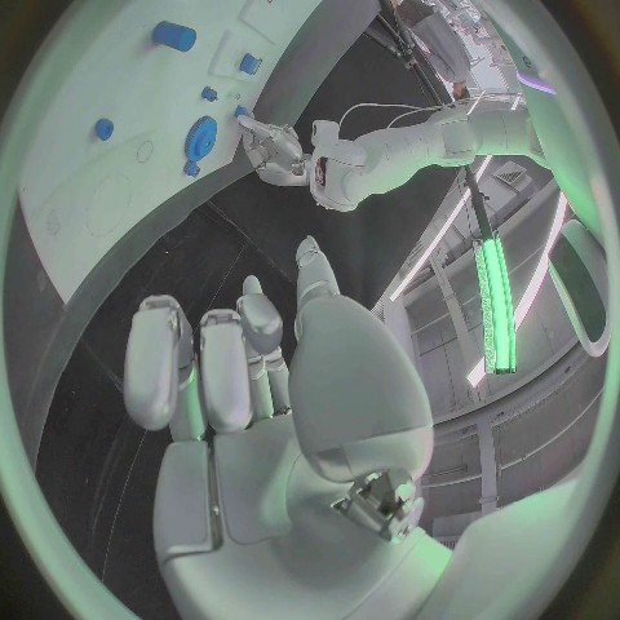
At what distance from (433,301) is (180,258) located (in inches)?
132.55

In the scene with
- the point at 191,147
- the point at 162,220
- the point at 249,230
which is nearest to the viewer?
the point at 191,147

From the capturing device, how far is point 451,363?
2.144 m

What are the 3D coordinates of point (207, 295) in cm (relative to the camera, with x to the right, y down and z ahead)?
(-44.9, -5.6, 73.3)

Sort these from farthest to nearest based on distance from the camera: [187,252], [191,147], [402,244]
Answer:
[402,244]
[187,252]
[191,147]

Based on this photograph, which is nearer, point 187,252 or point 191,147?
point 191,147

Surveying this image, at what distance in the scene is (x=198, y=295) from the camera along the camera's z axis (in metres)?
0.700

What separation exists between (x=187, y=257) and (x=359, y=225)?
102.5 cm

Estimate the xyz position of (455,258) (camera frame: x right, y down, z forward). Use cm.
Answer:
(282.8, -76.7, 248.8)

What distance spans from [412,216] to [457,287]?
2.225 m

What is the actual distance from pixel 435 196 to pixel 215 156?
1523 mm

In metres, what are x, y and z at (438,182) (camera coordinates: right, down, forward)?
(1.056, -0.803, 0.990)

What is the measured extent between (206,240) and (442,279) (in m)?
3.002

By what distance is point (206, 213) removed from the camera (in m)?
0.725

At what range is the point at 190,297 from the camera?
67.2cm

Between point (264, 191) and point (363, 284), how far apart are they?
881mm

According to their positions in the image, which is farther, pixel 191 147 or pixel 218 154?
pixel 218 154

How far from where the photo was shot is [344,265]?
1.198 metres

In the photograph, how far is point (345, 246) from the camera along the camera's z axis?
44.81 inches

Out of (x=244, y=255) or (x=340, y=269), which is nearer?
(x=244, y=255)

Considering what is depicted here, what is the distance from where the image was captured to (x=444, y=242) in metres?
2.703

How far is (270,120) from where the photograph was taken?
1.206 feet

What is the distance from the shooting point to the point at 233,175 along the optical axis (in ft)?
1.349
